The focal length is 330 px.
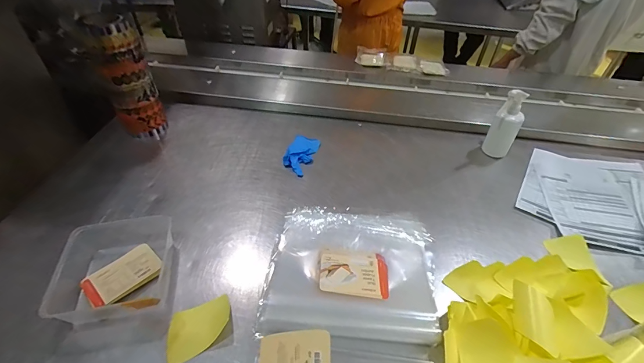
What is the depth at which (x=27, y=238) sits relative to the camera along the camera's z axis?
2.583ft

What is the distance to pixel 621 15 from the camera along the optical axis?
4.095 ft

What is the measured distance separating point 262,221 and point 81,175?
0.50 metres

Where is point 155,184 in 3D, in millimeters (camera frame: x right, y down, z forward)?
(-431, 8, 844)

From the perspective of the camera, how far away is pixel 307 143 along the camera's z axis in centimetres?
95.6

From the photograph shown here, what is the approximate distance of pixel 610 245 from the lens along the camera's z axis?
0.76m

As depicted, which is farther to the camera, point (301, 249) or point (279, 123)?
point (279, 123)

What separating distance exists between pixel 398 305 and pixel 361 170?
0.43m

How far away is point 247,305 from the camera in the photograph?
0.63 m

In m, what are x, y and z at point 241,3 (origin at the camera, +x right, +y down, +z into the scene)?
(-0.312, -0.688, 1.264)

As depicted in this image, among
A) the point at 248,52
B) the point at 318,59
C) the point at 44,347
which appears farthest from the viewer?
the point at 318,59

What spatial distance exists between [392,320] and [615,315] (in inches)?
18.47

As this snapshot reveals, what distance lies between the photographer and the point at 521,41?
4.629ft

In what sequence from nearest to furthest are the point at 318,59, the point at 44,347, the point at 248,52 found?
the point at 44,347
the point at 248,52
the point at 318,59

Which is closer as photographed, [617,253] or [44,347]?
[44,347]

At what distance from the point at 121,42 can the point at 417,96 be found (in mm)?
958

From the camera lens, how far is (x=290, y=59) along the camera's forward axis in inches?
62.27

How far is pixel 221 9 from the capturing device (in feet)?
4.28

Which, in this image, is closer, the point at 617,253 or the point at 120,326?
the point at 120,326

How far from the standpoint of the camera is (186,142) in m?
0.96

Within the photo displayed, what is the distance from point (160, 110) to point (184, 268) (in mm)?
509

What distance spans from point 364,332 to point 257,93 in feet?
3.49

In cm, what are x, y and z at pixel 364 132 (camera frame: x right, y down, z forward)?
(13.5, -15.5, 104.3)
